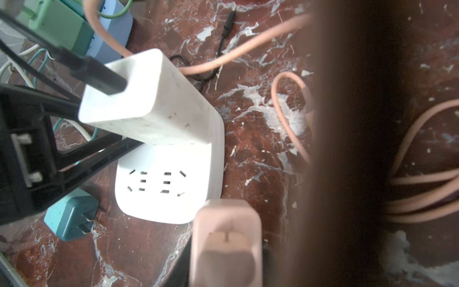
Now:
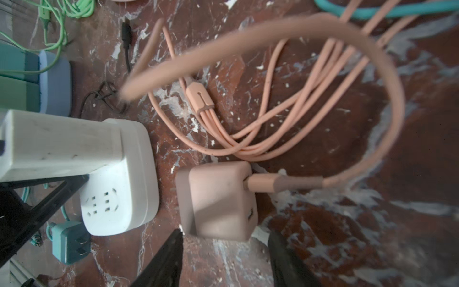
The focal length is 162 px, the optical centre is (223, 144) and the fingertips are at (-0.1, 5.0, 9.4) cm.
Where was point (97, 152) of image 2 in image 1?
[199, 129]
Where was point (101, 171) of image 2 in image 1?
[172, 147]
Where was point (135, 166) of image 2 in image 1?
[214, 158]
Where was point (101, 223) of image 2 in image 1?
[147, 204]
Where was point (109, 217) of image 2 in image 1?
[165, 201]
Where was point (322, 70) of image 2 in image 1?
out of view
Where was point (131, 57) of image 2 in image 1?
[225, 48]
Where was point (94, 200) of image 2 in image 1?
[145, 175]
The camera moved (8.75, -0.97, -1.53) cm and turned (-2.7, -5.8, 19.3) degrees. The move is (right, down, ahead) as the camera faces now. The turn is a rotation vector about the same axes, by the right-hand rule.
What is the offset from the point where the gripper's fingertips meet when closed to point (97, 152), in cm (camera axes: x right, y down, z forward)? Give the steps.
Match in image 1: (199, 129)
Lens distortion: small
Without the rotation = (199, 129) rotated by (2.7, 5.8, -19.3) degrees = (210, 128)
Shift in x = 210 − 97 = 113 px
Pixels from centre = 210 − 223 = -13 px
Depth = (focal length × move right − pixels from centre × move ahead) ÷ shift = (162 × 8.75 − (-13) × (-1.53)) ÷ 113 = (1417.5 − 19.89) ÷ 113 = 1397.61 ÷ 113 = 12.4 cm
Right of the camera = (x − centre x) × depth ÷ focal length = (97 − 223) × 12.4 ÷ 162 = -9.6 cm
Down from the camera = (y − centre y) × depth ÷ focal length = (152 − 144) × 12.4 ÷ 162 = 0.6 cm
From the fingertips = (right, down, depth) − fingertips = (-9.6, 0.6, 12.4) − (-0.1, 5.0, 9.4) = (-9.5, -4.4, 3.0) cm
Would the fingertips close on that exact spot? no
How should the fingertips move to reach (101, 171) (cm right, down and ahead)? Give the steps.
Match in image 1: (172, 147)
Lens distortion: small
Without the rotation = (172, 147) rotated by (2.7, 5.8, -19.3) degrees = (192, 153)
Shift in x = 192 − 101 = 91 px
Pixels from centre = 192 − 223 = -31 px
Depth = (focal length × move right − pixels from centre × move ahead) ÷ shift = (162 × 8.75 − (-31) × (-1.53)) ÷ 91 = (1417.5 − 47.43) ÷ 91 = 1370.07 ÷ 91 = 15.1 cm
Right of the camera = (x − centre x) × depth ÷ focal length = (101 − 223) × 15.1 ÷ 162 = -11.4 cm
Down from the camera = (y − centre y) × depth ÷ focal length = (171 − 144) × 15.1 ÷ 162 = 2.5 cm
From the fingertips = (right, down, depth) − fingertips = (-11.4, 2.5, 15.1) − (-0.1, 5.0, 9.4) = (-11.3, -2.5, 5.7) cm
Would the fingertips close on that exact spot? no
